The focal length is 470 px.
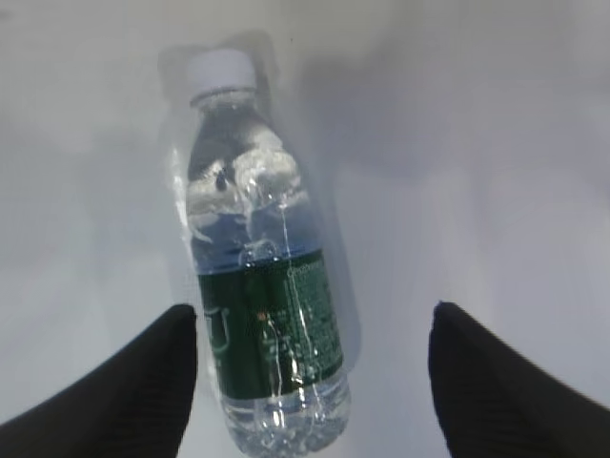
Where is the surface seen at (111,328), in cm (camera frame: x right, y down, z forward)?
(-9.9, 5.9, 24.1)

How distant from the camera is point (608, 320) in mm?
276

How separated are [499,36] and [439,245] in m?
0.124

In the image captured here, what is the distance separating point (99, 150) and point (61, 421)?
0.193 metres

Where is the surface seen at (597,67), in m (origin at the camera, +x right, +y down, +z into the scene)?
(0.171, -0.085, 0.276)

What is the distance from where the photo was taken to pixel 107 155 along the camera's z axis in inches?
9.46

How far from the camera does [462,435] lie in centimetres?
9.9

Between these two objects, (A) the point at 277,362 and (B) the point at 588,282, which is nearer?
(A) the point at 277,362

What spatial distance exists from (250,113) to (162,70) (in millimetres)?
58

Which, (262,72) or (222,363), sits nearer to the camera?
(222,363)

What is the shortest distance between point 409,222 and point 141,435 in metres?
0.198

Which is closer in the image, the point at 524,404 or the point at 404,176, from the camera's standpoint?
the point at 524,404

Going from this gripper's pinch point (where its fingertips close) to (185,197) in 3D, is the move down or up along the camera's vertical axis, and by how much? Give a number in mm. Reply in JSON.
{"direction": "up", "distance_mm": 40}

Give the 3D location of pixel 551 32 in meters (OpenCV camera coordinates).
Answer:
(0.142, -0.104, 0.273)

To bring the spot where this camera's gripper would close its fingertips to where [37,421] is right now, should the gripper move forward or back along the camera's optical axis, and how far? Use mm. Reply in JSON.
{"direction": "back", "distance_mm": 49}

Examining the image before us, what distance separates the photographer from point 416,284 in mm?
260

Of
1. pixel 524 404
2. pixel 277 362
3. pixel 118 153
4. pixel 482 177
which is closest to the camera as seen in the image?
pixel 524 404

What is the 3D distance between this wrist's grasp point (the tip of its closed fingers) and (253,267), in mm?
86

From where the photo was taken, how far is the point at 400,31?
0.854ft

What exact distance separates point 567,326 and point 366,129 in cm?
16.2

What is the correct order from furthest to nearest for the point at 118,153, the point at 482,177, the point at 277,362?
the point at 482,177 > the point at 118,153 > the point at 277,362

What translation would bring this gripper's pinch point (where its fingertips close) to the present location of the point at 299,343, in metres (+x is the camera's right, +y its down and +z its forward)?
(-0.005, 0.026, 0.087)

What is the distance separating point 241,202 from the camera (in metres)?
0.209

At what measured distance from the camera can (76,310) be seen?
0.785ft

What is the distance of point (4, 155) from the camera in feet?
0.773

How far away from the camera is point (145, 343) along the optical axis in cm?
9.6

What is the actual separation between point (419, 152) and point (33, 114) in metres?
0.201
